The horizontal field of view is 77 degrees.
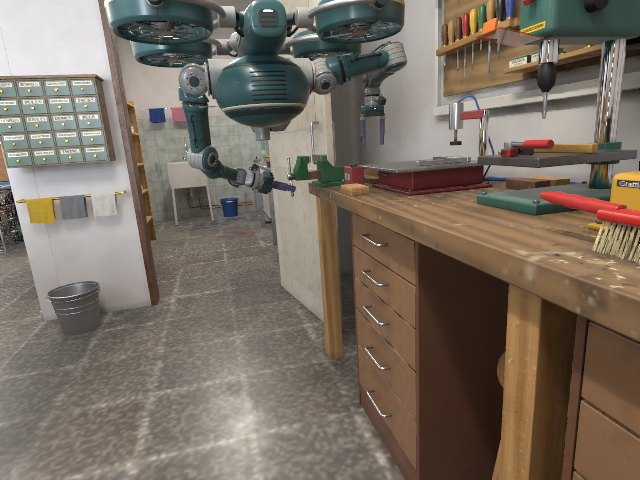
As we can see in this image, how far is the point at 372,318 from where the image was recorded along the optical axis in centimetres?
125.7

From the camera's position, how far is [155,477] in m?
1.333

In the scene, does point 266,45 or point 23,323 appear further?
point 23,323

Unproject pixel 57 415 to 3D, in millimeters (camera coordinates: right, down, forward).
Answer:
(-1095, 732, 1686)

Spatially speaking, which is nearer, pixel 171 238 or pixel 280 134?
pixel 280 134

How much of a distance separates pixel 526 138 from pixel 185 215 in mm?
5600

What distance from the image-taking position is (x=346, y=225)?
307.4 cm

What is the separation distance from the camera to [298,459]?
4.491ft

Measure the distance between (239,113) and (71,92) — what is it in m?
1.698

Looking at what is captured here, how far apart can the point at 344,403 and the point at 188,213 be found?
17.092 feet

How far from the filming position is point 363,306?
1.436 metres

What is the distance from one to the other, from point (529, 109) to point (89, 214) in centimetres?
252.9

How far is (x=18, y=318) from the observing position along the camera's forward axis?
2.744m

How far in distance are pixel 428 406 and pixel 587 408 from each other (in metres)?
0.588

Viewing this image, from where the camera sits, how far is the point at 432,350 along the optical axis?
3.485ft

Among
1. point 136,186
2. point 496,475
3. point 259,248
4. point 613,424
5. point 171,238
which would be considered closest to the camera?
point 613,424

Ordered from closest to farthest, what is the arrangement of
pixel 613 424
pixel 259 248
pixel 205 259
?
pixel 613 424
pixel 205 259
pixel 259 248

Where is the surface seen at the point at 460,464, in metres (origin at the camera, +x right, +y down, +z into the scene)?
(0.409, 0.654, 1.176)

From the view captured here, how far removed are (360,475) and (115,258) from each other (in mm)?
2147

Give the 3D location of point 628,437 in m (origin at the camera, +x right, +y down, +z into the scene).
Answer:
(0.385, 0.247, 0.504)

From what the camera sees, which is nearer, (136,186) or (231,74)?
(231,74)

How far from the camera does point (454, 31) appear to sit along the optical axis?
1679 millimetres

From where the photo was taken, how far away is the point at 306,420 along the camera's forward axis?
155.8 centimetres
